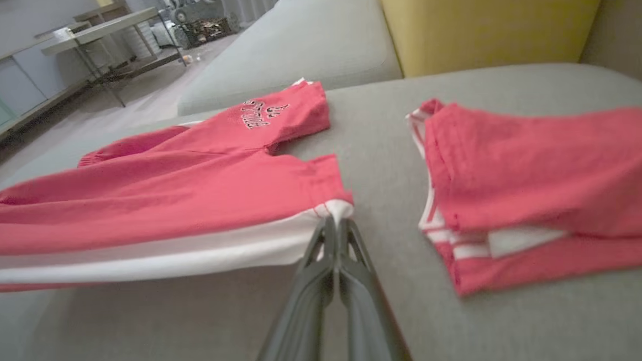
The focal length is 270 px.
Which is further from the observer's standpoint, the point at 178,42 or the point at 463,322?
the point at 178,42

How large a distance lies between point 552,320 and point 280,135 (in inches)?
10.60

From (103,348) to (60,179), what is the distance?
0.507ft

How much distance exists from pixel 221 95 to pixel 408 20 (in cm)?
43.6

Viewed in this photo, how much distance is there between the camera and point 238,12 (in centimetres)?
342.3

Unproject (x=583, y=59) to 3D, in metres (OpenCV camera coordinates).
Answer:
(0.486, -0.226, 0.480)

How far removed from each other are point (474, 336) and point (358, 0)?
1235 millimetres

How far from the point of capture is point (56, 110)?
2328mm

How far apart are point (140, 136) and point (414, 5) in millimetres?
489

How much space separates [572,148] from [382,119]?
18.2cm

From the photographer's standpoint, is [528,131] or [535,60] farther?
[535,60]

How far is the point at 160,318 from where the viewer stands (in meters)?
0.200

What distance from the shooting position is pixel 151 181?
245 millimetres

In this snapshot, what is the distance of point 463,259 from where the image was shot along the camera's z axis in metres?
0.165

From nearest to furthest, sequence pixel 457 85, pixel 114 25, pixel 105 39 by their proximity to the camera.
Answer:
pixel 457 85 → pixel 114 25 → pixel 105 39

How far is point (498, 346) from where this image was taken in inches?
5.52

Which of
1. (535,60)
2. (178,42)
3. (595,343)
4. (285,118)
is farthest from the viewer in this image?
(178,42)

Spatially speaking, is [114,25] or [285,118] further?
[114,25]

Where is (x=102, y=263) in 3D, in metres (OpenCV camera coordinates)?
(-0.130, 0.050, 0.161)

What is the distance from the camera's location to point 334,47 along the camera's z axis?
68.8cm

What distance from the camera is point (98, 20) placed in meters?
2.438

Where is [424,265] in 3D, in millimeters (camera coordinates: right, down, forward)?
(71, 59, 181)

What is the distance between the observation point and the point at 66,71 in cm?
212.6
